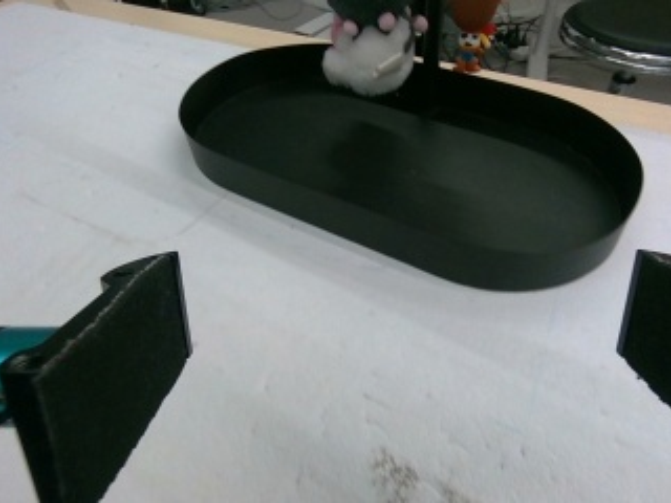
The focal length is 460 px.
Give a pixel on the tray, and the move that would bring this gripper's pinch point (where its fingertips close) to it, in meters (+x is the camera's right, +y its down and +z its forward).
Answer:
[495, 269], offset (0.063, 0.002, 0.102)

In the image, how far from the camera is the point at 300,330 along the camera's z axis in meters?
0.216

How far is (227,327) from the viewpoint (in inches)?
8.66

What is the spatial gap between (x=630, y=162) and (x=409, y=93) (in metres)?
0.161

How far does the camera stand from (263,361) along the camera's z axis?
20.6 centimetres

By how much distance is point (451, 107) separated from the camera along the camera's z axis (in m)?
0.332

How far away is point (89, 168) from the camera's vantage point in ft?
1.042

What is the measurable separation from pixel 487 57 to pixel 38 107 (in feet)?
5.830

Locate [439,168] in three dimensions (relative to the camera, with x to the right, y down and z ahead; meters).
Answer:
(0.067, -0.054, 0.293)

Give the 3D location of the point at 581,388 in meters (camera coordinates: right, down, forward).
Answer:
(0.103, 0.057, 0.186)

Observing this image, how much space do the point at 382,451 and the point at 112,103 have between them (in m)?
0.348

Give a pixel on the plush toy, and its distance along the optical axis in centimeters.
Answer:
(365, 53), 28.8 centimeters

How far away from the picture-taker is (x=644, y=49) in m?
0.812

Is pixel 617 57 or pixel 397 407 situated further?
pixel 617 57

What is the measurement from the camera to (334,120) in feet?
1.110

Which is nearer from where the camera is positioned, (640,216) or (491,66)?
(640,216)

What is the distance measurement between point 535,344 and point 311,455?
0.109 metres

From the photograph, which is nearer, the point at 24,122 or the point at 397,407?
the point at 397,407

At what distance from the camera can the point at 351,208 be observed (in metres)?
0.235
